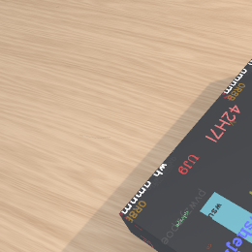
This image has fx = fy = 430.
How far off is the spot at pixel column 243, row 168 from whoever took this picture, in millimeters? 213 mm.
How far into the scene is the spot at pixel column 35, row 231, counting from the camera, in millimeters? 254 mm.
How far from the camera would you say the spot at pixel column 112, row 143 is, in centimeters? 27.7 cm.
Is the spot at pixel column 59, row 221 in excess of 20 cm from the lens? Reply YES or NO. YES.
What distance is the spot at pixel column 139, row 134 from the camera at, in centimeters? 27.6 cm.
